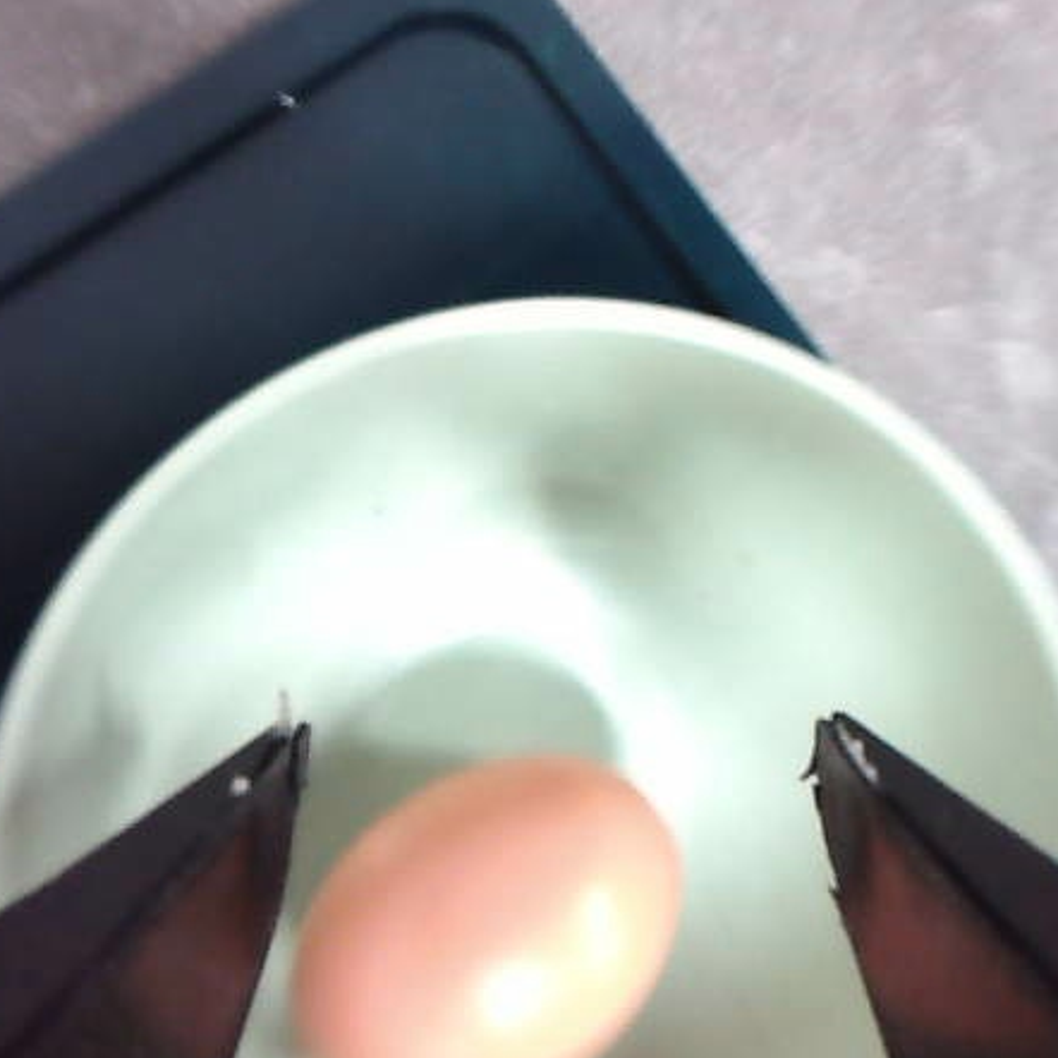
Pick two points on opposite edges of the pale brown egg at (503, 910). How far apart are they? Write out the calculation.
Real size ≈ 5.4 cm
Endpoints: (309, 910), (678, 910)
Size in the image = 678 - 309 = 369 px
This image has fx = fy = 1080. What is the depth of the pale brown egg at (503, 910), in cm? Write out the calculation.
Distance = focal length × real size / size in the image = 1080 × 5.4 / 369 = 15.8 cm
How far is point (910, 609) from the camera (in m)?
0.153
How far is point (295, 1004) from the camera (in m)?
0.151
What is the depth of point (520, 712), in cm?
18.8
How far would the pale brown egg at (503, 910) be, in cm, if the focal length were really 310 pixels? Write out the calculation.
Distance = focal length × real size / size in the image = 310 × 5.4 / 369 = 4.5 cm
